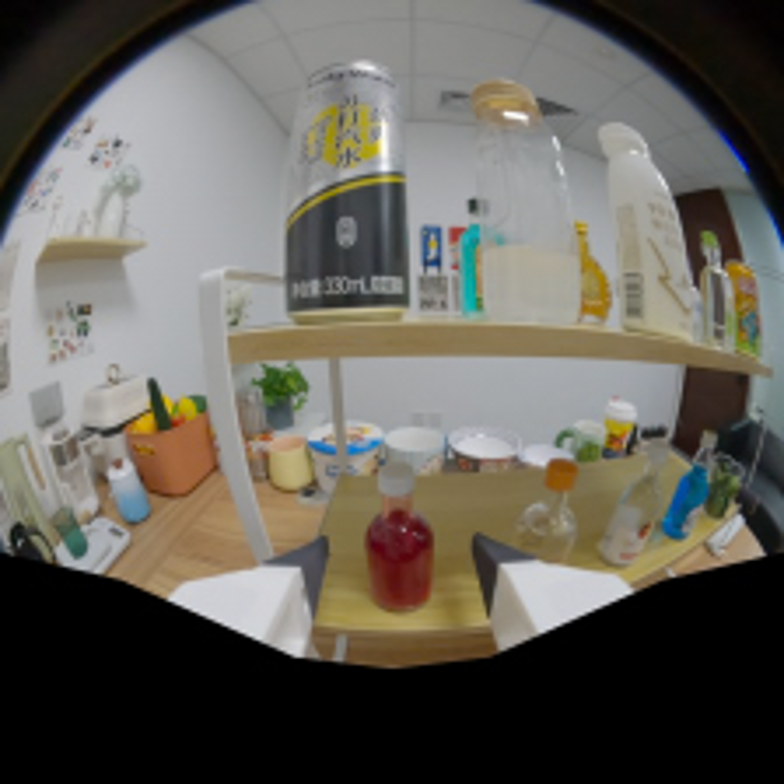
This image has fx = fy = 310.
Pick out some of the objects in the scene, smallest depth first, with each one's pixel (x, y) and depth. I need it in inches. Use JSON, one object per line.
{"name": "black silver beverage can", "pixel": [348, 246], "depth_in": 4.0}
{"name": "clear glass bottle", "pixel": [530, 260], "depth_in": 4.2}
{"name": "clear glass bottle", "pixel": [547, 530], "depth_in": 5.4}
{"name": "red liquid bottle", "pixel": [400, 540], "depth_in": 5.4}
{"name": "clear glass bottle", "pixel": [596, 295], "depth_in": 8.3}
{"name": "orange basket", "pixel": [173, 463], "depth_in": 18.7}
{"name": "yellow cup", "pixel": [288, 460], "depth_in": 21.8}
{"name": "blue white plastic tub", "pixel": [362, 439], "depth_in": 22.0}
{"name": "white bowl", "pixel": [537, 456], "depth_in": 23.5}

